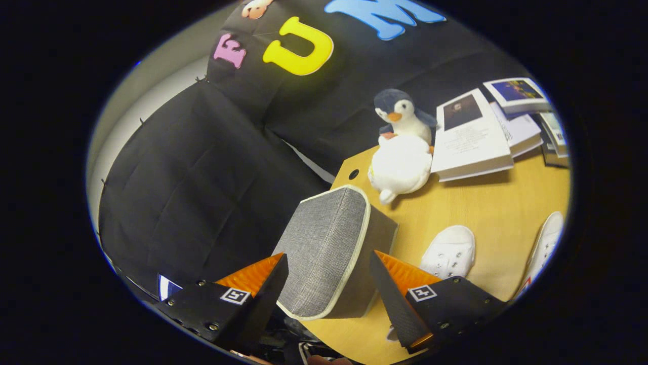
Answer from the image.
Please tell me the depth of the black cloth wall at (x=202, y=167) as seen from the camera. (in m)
0.831 m from the camera.
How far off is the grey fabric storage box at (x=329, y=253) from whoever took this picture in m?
Looks like 0.223 m.
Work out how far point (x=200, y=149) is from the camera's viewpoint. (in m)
It's about 0.838 m away.
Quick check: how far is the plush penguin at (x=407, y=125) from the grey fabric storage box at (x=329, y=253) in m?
approx 0.379 m
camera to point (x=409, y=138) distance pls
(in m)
It's roughly 0.340 m from the lens.
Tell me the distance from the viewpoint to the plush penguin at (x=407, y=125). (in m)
Maybe 0.361 m.
